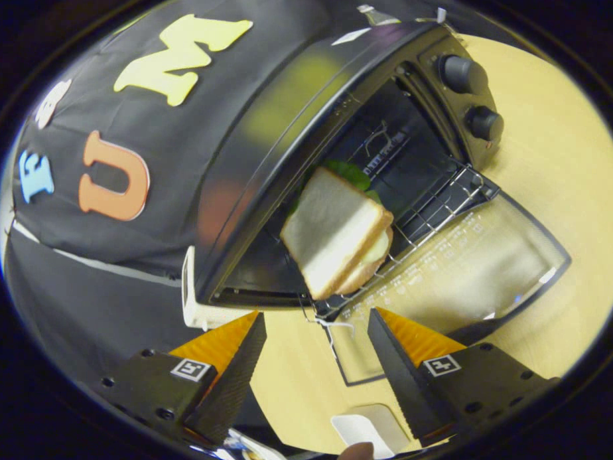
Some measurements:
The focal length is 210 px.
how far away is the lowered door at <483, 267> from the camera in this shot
6 inches
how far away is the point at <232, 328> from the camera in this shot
5 inches
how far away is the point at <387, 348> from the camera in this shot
4 inches
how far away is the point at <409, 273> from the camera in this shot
9 inches
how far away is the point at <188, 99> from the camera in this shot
15 inches
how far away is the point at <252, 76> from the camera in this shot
16 inches
